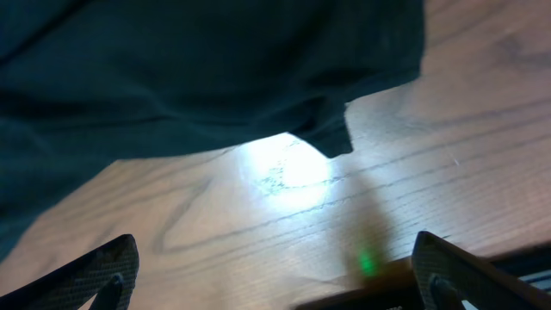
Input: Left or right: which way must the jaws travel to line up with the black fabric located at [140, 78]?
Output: left
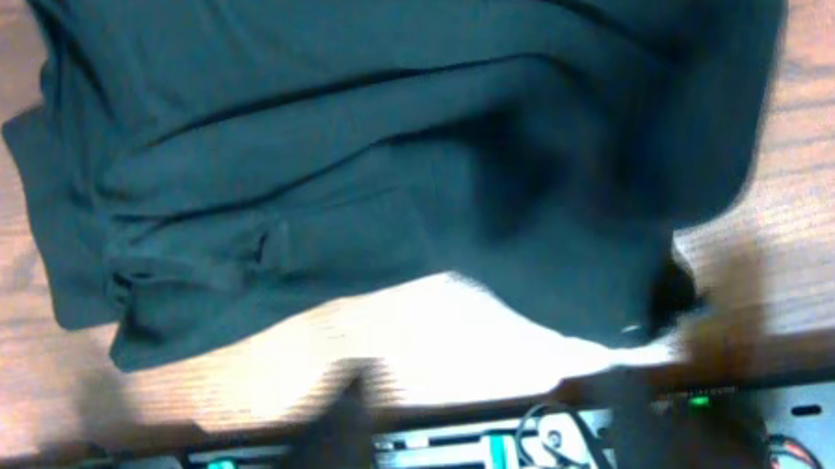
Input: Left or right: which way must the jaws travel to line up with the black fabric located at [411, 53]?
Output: left
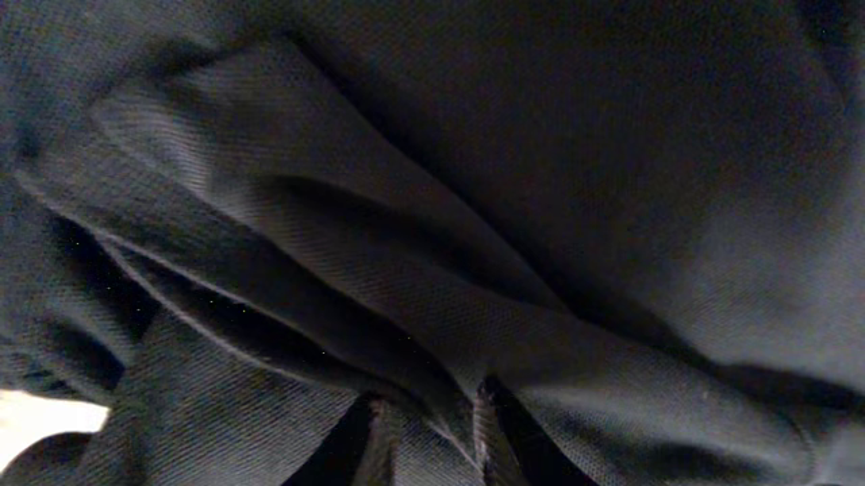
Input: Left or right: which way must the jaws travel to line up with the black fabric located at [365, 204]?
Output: left
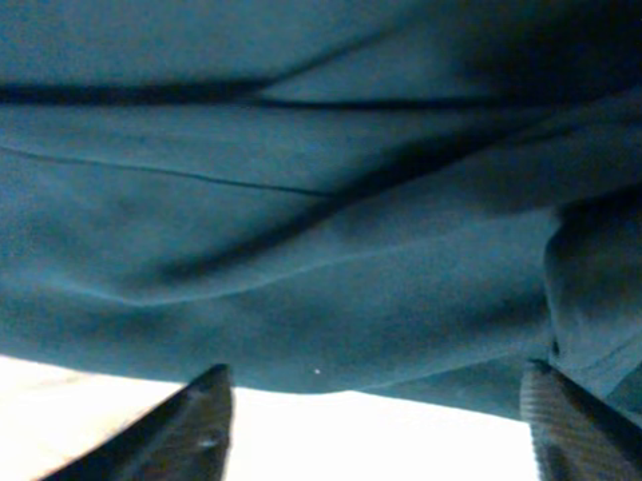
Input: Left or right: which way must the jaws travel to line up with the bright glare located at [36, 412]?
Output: left
